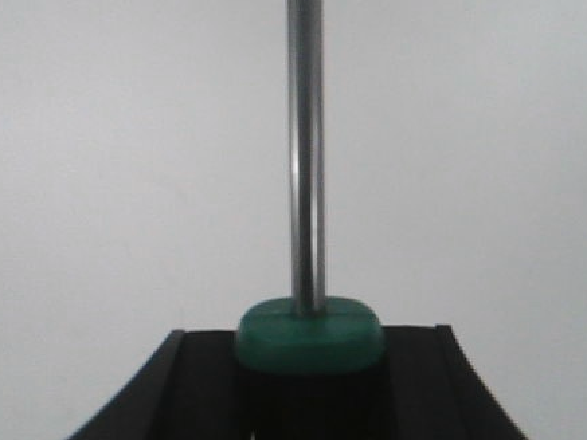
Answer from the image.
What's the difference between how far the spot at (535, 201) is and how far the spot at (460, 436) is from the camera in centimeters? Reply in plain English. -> The spot at (535, 201) is 20.8 centimeters farther back.
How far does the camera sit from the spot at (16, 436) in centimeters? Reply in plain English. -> Maybe 27.5 centimeters.
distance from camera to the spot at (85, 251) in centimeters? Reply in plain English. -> That's 28.8 centimeters.
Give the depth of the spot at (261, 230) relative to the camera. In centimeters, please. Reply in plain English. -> Approximately 28.9 centimeters.
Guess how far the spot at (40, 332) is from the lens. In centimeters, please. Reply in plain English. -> It's roughly 28.2 centimeters from the lens.
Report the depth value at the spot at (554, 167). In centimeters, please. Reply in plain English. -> Roughly 29.0 centimeters from the viewpoint.
